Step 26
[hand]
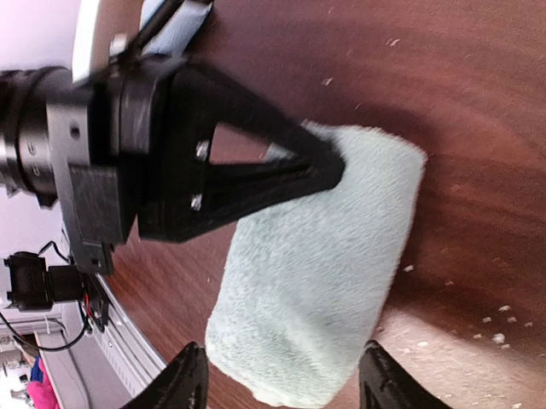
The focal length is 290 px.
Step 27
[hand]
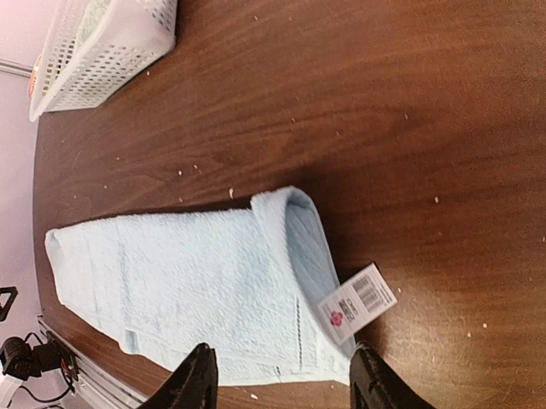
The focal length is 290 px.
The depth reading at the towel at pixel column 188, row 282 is 10in.
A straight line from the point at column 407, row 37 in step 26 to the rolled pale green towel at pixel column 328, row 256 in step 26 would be 5in long.
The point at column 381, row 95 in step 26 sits 6in from the camera.
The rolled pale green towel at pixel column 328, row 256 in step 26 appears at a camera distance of 5in.
